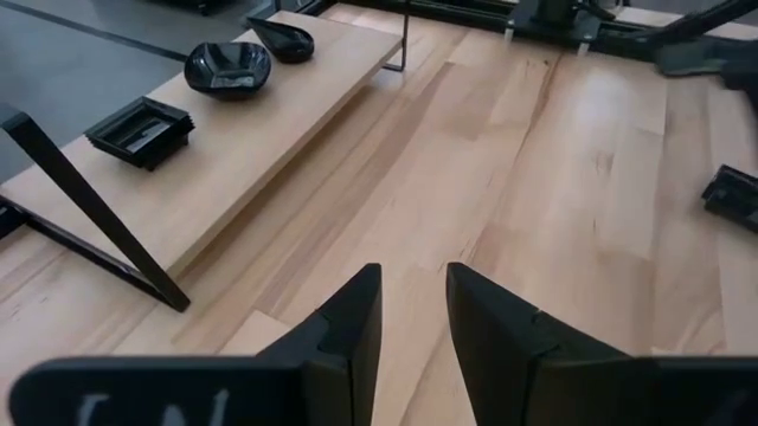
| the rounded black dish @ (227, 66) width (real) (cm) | 8.8 |
